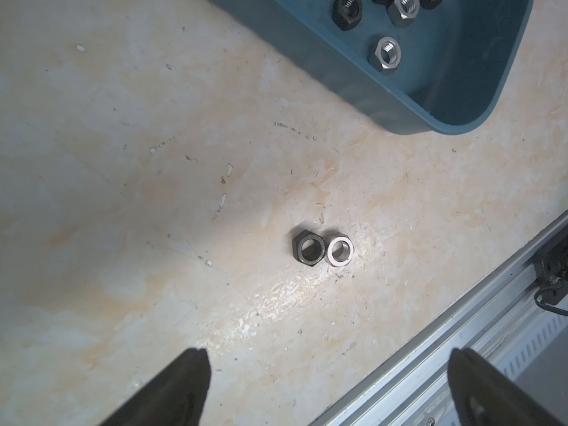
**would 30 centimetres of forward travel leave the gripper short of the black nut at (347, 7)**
No

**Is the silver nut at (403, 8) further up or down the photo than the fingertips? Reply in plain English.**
The silver nut at (403, 8) is further up in the photo.

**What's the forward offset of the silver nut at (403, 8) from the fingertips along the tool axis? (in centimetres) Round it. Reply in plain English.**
Moving straight along its axis, the tool tip reaches the level of the silver nut at (403, 8) after 21 centimetres.

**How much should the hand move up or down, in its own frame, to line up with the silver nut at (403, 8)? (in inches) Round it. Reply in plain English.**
In the end effector's frame, the vertical correction needed to align with the silver nut at (403, 8) is 5 inches up.

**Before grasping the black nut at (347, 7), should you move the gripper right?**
Yes

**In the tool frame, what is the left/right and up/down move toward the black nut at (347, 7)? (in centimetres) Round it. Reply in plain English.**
The sideways and vertical offset from the gripper's axis to the black nut at (347, 7) is 2 centimetres to the right and 13 centimetres up.

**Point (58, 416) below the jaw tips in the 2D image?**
Yes.

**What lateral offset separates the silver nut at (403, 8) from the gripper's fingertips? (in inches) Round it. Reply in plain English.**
Taken left-right from the claw, the silver nut at (403, 8) is located 3 inches to the right.

